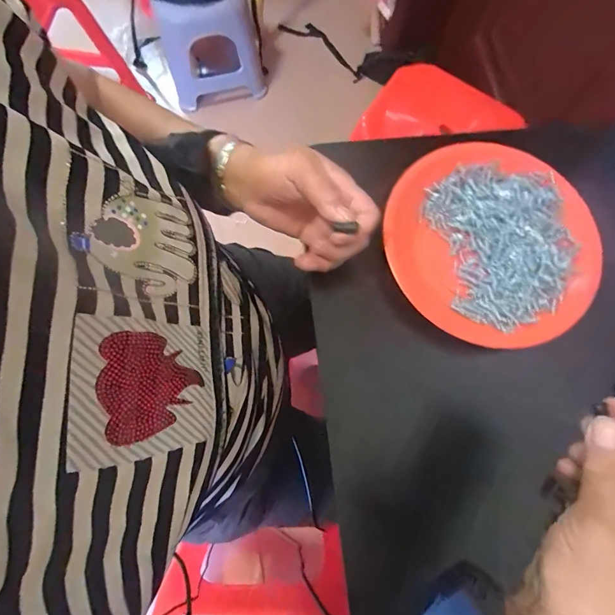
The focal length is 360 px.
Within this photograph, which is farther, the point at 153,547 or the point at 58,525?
the point at 153,547

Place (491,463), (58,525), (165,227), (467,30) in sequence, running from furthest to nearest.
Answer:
(467,30) → (491,463) → (165,227) → (58,525)

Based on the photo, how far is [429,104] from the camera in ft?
2.667

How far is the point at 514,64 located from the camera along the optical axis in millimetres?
1145

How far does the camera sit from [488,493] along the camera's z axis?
1.119 feet

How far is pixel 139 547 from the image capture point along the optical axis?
183 millimetres

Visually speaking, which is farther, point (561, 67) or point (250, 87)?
point (250, 87)

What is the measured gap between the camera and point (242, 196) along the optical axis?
0.305 meters

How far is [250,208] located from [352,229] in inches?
3.87

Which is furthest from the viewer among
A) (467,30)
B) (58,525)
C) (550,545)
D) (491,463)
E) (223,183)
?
(467,30)

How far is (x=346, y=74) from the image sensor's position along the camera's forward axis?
132.8 centimetres

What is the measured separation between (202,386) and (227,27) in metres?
1.178

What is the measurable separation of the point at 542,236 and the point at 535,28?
1076 mm

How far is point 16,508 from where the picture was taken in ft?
0.490

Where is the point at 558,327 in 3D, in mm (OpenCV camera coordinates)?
(216, 17, 304)

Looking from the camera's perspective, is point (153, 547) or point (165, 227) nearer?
point (153, 547)

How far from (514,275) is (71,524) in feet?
1.187

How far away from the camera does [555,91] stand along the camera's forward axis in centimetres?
108.6

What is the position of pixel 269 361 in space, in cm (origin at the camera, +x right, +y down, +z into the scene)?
(-4.0, 5.7, 38.1)

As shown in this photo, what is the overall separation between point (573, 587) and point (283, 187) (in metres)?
0.287

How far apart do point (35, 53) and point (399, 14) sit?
5.067ft

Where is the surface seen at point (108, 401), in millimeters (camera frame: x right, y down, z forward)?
(-104, 49, 187)

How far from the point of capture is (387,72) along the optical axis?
141.5 centimetres
